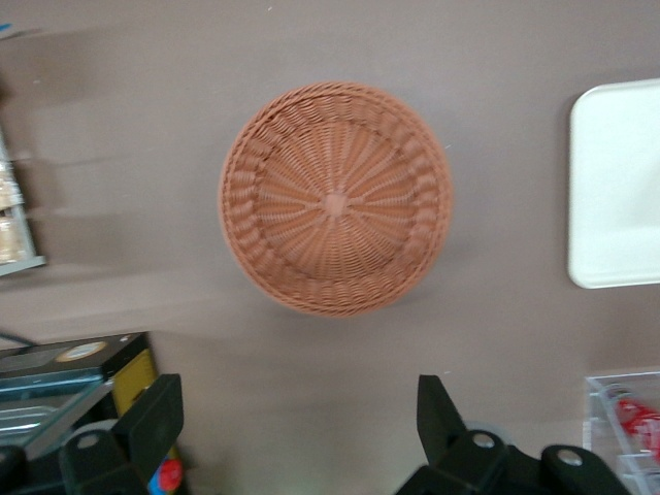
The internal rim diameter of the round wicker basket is 27.4 cm.
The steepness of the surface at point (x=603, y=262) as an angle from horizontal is 1 deg.
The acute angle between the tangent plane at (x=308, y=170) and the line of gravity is 90 deg.
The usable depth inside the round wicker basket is 4.7 cm.
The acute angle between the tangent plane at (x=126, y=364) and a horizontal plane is 88 deg.
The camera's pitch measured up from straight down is 11 deg.
